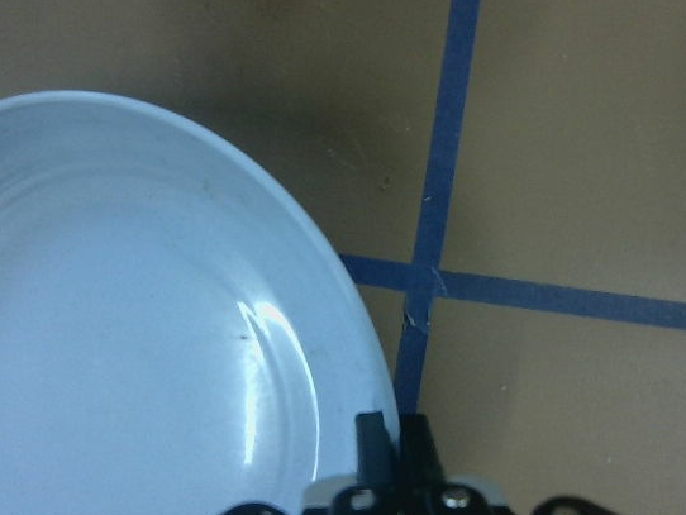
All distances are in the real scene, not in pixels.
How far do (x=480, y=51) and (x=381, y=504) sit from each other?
152 millimetres

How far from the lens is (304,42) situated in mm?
199

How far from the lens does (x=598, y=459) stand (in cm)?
22.1

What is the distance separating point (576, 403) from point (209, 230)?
14.6 centimetres

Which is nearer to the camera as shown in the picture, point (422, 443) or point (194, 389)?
point (422, 443)

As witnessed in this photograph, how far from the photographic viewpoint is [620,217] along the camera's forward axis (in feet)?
0.685

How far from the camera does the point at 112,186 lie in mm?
176

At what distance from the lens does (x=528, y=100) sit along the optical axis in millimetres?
203

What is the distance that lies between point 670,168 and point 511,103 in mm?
61

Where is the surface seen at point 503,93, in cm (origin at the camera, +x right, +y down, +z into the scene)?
(5.6, -5.7, 20.2)

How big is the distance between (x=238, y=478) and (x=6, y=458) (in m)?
0.076

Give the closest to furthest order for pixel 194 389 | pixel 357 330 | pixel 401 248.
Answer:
1. pixel 357 330
2. pixel 194 389
3. pixel 401 248

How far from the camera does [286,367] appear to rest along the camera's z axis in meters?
0.178

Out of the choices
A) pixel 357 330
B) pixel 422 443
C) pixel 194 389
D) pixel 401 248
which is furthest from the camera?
pixel 401 248

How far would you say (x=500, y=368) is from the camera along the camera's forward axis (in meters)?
0.216

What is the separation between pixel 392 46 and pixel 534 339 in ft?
0.381

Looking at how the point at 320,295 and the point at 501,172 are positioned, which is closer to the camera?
the point at 320,295

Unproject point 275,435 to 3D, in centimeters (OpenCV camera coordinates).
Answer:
(-2.1, 5.5, 18.3)

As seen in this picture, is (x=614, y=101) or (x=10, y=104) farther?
(x=614, y=101)

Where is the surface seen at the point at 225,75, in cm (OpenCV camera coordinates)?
(-4.0, -6.2, 20.0)

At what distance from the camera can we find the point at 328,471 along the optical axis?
0.180 meters

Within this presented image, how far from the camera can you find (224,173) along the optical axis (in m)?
0.169

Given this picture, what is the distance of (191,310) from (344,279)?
0.051 meters
